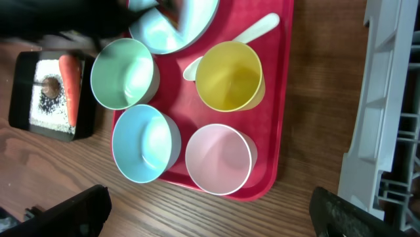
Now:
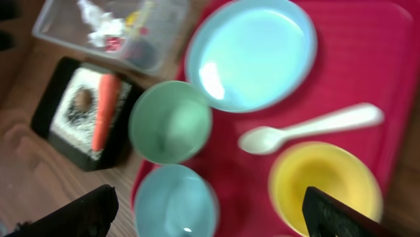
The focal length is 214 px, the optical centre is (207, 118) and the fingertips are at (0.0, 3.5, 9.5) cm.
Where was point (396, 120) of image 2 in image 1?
[288, 19]
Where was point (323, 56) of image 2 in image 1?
out of view
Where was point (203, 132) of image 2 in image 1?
[153, 76]
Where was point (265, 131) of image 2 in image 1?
[201, 59]
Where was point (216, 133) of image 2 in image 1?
[165, 75]
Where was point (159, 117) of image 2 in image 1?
[115, 76]
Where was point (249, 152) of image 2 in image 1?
[191, 80]
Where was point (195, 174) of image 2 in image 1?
[154, 110]
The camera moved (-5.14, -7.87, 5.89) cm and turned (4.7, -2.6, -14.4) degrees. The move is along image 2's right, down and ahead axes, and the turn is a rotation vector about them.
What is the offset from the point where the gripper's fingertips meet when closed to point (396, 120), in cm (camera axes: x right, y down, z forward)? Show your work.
Match in image 1: (288, 19)
Lens distortion: small
With the camera's turn undone = (288, 19) rotated by (-4.7, 2.6, 14.4) degrees = (316, 62)
Parallax in x = 316 - 396 = -80 px
Pixels from centre = 316 - 207 = 109 px
Depth = (focal length * move right - pixels from centre * move ahead) / parallax = (214 * (-5.14) - 109 * 5.89) / (-80) = (-1099.96 - 642.01) / (-80) = -1741.97 / (-80) = 21.8 cm
Right of the camera: about 19.5 cm
Down from the camera: about 0.3 cm
Offset = (right, down, depth) - fingertips = (19.5, 0.3, 21.8) - (0.0, 3.5, 9.5) = (19.5, -3.2, 12.3) cm
Between the fingers? no
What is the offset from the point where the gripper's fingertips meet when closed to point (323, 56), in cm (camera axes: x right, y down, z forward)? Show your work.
Match in image 1: out of view, so can't triangulate
Depth by eye: about 27.7 cm
Right of the camera: about 15.2 cm
Down from the camera: about -8.0 cm
Offset = (right, down, depth) - fingertips = (15.2, -8.0, 27.7) - (0.0, 3.5, 9.5) = (15.2, -11.5, 18.2) cm
Between the fingers? no
